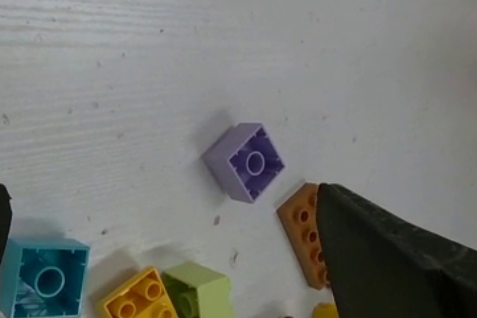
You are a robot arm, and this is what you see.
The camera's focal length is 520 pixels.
Input: Depth estimate for the pale green lego located at x=197, y=289, please. A rough figure will do. Write numbers in words.
Output: twenty-five centimetres
Input: Determine the physical width of the purple lego located at x=245, y=161. A rough figure will do. Write numbers in words.
Output: four centimetres
